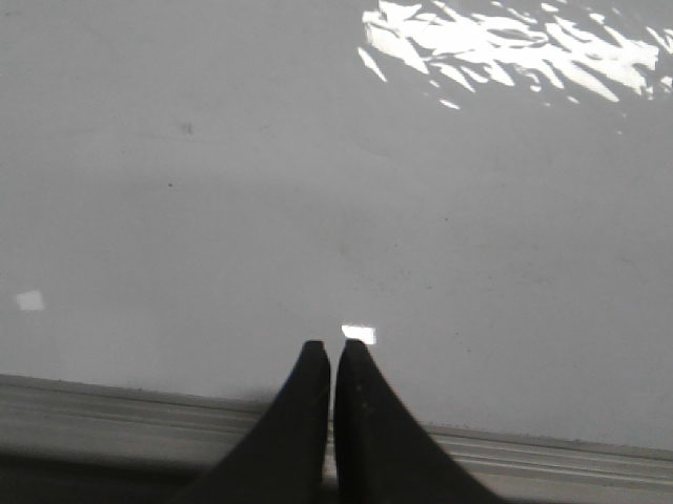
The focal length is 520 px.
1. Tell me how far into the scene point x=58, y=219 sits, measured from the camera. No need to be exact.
roughly 16 cm
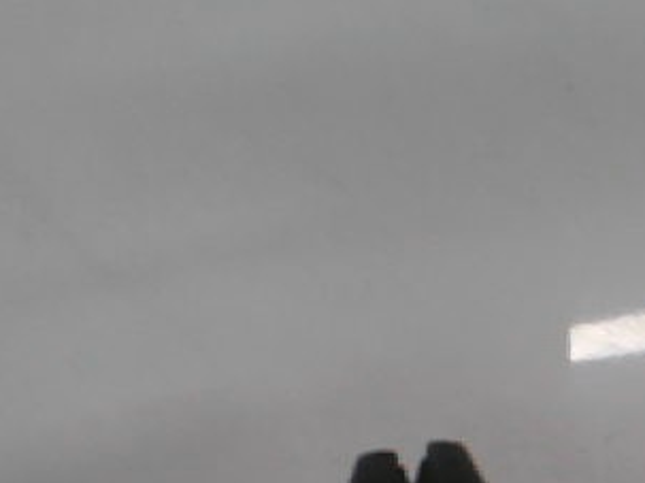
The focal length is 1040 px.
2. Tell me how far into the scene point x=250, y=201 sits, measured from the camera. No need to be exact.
roughly 20 cm
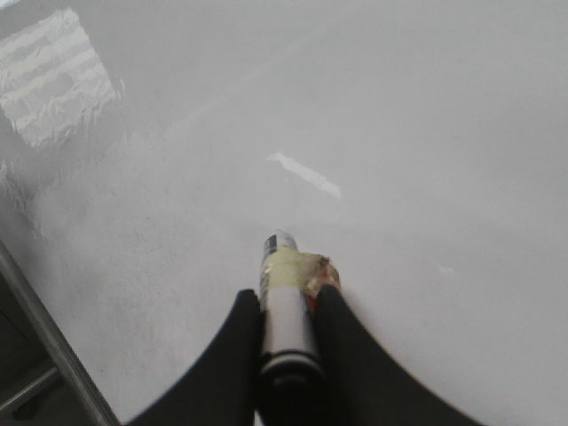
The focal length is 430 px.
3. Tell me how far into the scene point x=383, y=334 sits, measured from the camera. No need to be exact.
roughly 20 cm
